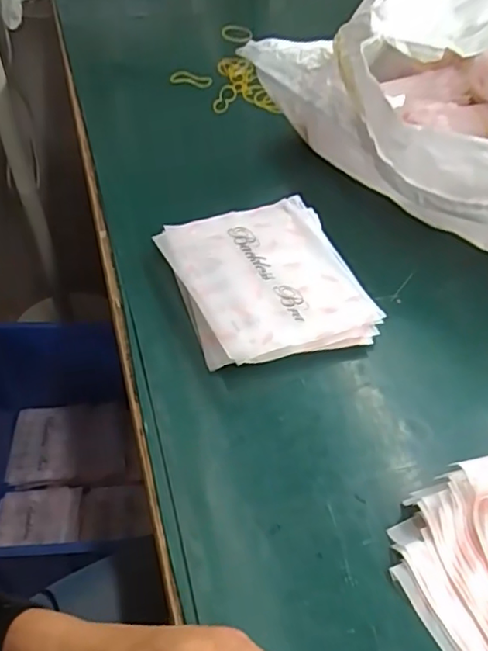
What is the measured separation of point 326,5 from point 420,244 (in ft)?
2.569

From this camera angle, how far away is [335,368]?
0.531 m

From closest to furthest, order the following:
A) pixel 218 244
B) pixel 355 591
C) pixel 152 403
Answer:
1. pixel 355 591
2. pixel 152 403
3. pixel 218 244

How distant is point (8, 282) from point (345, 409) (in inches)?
51.46

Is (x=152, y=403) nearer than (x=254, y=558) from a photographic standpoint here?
No

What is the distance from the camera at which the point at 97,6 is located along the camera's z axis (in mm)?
1091

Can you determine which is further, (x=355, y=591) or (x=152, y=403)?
(x=152, y=403)

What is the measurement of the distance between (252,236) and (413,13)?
28.4 cm

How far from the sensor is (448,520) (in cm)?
40.9

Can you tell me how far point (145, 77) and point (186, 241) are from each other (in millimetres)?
669

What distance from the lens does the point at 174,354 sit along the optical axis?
525 mm

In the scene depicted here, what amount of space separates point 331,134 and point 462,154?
0.198 meters

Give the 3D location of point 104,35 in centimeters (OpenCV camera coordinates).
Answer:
(-24.3, -49.4, 110.2)

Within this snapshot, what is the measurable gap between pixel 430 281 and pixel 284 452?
0.258 m

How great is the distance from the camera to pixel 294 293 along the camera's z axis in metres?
0.555

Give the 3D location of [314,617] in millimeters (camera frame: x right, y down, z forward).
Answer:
(48, 200, 375)

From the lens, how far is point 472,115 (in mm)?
781

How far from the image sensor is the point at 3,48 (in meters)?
1.084

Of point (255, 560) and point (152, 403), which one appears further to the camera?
point (152, 403)

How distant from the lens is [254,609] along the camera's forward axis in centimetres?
37.7

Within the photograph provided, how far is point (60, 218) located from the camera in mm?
1446

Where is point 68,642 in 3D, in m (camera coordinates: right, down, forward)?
(-0.087, 0.159, 0.273)

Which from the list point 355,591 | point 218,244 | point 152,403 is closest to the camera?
point 355,591
